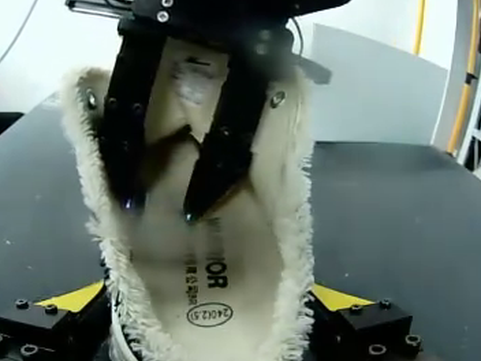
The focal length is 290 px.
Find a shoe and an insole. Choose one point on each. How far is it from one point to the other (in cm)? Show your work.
Shoe: at (209, 312), depth ≈ 10.3 cm
Insole: at (209, 272), depth ≈ 12.3 cm
Gap in the image plane ≈ 1.0 cm
Depth gap = 12.3 − 10.3 = 2.0 cm
Straight-line distance = √(gap in the image plane² + depth gap²) = √(1.0² + 2.0²) = 2.2 cm
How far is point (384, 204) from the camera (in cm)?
21.8
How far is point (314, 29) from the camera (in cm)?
26.2
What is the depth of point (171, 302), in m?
0.108
